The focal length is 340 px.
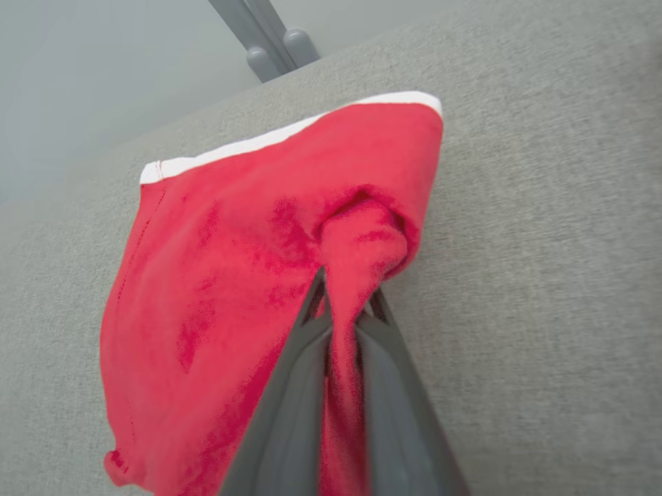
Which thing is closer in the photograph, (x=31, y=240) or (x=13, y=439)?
(x=13, y=439)

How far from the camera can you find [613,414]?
0.11 metres

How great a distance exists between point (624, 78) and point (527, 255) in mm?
96

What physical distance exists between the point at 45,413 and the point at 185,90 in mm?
555

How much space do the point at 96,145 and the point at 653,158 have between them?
0.89 metres

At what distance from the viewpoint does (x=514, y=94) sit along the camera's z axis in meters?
0.17

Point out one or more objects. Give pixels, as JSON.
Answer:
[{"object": "red cloth", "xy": [275, 275]}]

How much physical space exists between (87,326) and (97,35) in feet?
1.66

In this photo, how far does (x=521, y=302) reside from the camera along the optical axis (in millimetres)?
131

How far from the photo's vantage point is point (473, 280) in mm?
140

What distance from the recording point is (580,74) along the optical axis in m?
0.16

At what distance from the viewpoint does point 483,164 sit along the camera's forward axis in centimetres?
15.8

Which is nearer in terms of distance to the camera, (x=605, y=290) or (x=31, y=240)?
(x=605, y=290)

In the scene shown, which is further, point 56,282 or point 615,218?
point 56,282

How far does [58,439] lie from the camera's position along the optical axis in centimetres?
19.8

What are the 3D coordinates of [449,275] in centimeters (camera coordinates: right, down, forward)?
(5.0, 1.2, 14.5)

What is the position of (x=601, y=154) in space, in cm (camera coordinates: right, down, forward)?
(11.3, -3.9, 13.9)

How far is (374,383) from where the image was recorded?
0.07m
